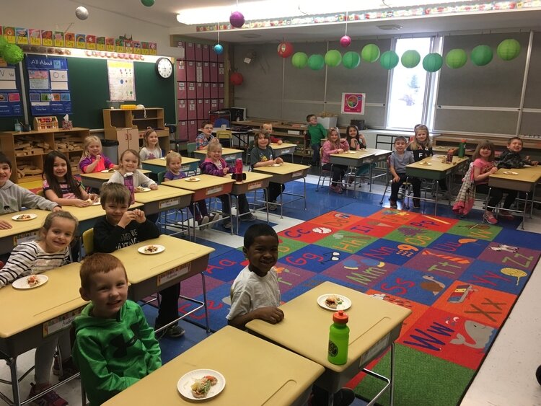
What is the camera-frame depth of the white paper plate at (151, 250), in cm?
288.9
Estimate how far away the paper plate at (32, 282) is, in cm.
234.0
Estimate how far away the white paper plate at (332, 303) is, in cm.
218.8
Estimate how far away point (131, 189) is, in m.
4.64
